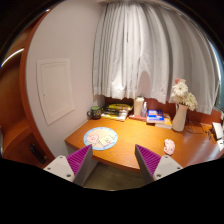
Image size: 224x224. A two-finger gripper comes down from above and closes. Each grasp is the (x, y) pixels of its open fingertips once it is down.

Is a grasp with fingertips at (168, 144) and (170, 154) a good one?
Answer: No

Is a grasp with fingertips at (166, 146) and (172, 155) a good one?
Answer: No

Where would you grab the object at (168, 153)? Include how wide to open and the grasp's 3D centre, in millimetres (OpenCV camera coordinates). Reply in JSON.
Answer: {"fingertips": [[163, 149], [174, 149]], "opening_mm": 80, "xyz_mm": [328, 218, 384]}

